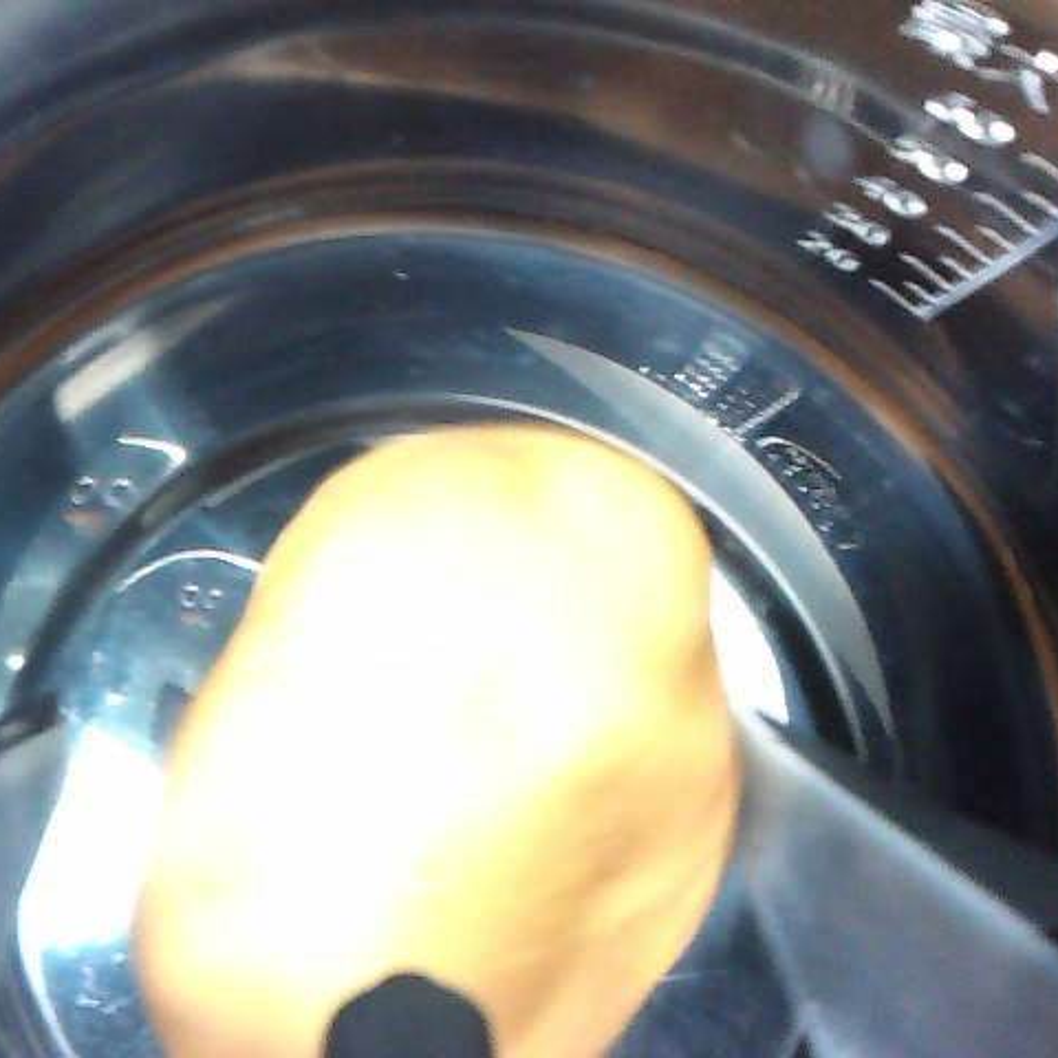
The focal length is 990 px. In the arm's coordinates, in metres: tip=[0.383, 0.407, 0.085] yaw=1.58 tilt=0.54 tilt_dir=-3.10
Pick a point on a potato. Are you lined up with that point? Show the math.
Potato: pixel (439, 748)
Going straight down, the gripper lands at: (391, 718)
Offset right in the image ~ 0.005 m
Offset up in the image ~ -0.001 m
Image right, in the arm's axes = (cos(yaw), sin(yaw)) = (cos(1.58), sin(1.58)) = (-0.009, 1.000)
Image up, in the arm's axes = (-sin(yaw), cos(yaw)) = (-1.000, -0.009)
Move = offset right * image right + offset up * image up = 0.005 * (-0.009, 1.000) + (-0.001) * (-1.000, -0.009) = (0.001, 0.005) m
Target = tip + move = (0.383, 0.407) + (0.001, 0.005) = (0.384, 0.412) m
Distance to move = sqrt(0.001**2 + 0.005**2) = 0.005 m
Lined up (within 0.02 m)? 0.005 < 0.02, so yes
